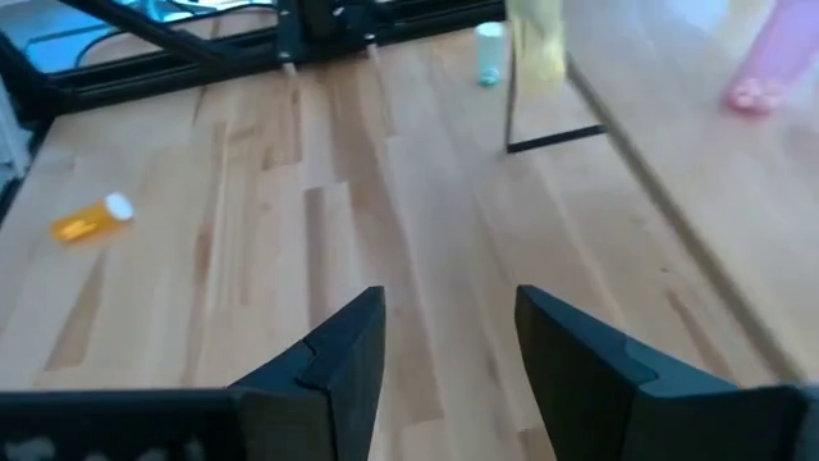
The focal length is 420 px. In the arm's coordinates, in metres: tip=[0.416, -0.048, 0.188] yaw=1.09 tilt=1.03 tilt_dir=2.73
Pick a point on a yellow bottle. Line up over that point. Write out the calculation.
Yellow bottle: at (100, 217)
Where the gripper would land: (470, 447)
Offset right in the image ≈ -0.337 m
Offset up in the image ≈ 0.199 m
Image right, in the arm's axes = (cos(yaw), sin(yaw)) = (cos(1.09), sin(1.09)) = (0.462, 0.887)
Image up, in the arm's axes = (-sin(yaw), cos(yaw)) = (-0.887, 0.462)
Move = offset right * image right + offset up * image up = -0.337 * (0.462, 0.887) + 0.199 * (-0.887, 0.462) = (-0.332, -0.207) m
Goal = tip + move = (0.416, -0.048) + (-0.332, -0.207) = (0.084, -0.255) m
Length of the move = sqrt((-0.332)^2 + (-0.207)^2) = 0.391 m
Lined up to begin with (within 0.02 m)? 0.391 >= 0.02, so no
